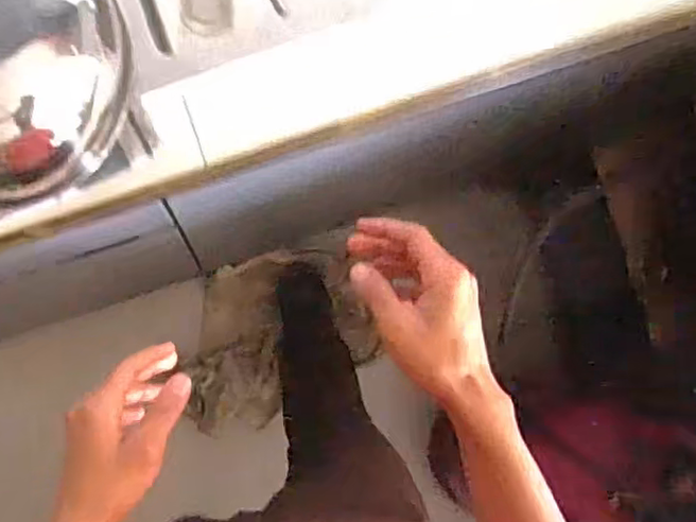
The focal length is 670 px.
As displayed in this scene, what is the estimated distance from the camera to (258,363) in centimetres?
133.4

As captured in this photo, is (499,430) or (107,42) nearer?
(499,430)

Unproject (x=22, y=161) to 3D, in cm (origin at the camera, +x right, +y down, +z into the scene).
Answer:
(-25.7, -7.6, 51.8)

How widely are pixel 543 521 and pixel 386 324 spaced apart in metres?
0.158

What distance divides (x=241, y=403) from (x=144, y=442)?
91.7cm

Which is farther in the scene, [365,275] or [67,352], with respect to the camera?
[67,352]

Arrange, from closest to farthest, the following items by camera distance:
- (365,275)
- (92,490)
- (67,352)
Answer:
(92,490), (365,275), (67,352)

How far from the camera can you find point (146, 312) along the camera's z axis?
133.2 cm

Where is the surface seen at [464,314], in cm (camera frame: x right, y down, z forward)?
(7.2, 3.8, 44.4)

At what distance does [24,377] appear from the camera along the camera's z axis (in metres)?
1.226

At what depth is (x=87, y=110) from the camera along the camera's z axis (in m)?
0.510

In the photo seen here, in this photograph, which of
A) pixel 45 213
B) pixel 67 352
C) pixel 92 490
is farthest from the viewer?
pixel 67 352

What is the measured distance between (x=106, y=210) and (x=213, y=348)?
2.686ft

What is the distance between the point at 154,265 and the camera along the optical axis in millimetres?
1326

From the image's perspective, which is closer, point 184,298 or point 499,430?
point 499,430

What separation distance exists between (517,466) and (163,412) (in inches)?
9.08

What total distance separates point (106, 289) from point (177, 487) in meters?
0.420

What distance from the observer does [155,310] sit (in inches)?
52.52

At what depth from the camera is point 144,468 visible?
416 millimetres

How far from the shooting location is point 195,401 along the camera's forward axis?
1307mm

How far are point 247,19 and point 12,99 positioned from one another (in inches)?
13.41

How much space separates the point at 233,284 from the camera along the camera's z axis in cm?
136.0

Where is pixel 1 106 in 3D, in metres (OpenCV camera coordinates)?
(-0.269, -0.116, 0.512)
